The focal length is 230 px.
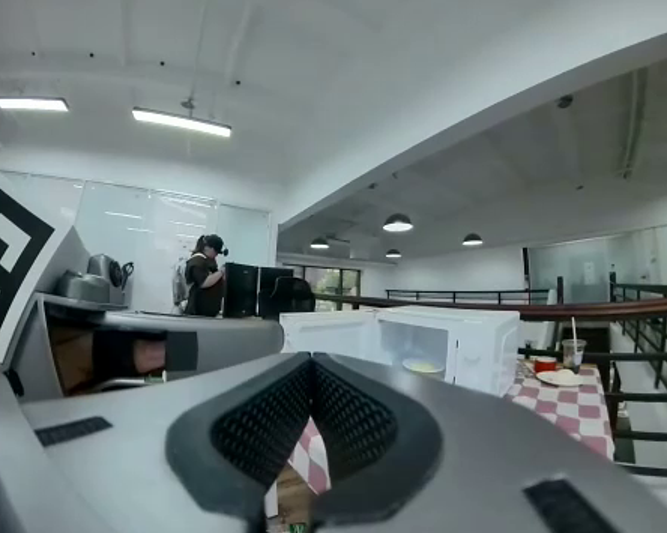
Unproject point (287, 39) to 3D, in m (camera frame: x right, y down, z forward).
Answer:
(-0.486, -2.627, 1.869)

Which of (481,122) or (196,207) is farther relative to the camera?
(196,207)

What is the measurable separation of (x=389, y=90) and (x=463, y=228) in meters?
5.10

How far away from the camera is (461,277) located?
19.847ft

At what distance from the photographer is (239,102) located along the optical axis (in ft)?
9.02

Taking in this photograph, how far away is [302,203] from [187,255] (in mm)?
2004

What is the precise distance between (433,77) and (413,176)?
10.066 ft

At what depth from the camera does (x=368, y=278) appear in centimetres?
726.0

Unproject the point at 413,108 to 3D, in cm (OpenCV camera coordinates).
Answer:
(68.2, -127.5, 156.7)

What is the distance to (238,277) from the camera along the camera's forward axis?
1820 mm

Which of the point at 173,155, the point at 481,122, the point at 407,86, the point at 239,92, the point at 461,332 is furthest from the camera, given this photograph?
the point at 173,155

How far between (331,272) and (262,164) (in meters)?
3.91

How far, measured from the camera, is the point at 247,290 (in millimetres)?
1937

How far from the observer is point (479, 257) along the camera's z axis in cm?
572.8

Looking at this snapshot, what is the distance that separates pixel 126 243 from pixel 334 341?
3.65 metres

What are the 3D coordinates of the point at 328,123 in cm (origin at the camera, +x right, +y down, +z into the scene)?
(-4.9, -196.6, 277.8)

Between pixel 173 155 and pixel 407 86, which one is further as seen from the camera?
pixel 173 155

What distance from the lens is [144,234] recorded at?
109.44 inches

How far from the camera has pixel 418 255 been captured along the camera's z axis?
22.060ft

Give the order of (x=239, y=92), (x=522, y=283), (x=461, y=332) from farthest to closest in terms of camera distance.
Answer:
(x=522, y=283), (x=239, y=92), (x=461, y=332)

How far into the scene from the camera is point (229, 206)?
355.2 cm

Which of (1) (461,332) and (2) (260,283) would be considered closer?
(1) (461,332)

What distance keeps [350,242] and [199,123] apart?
16.813 ft
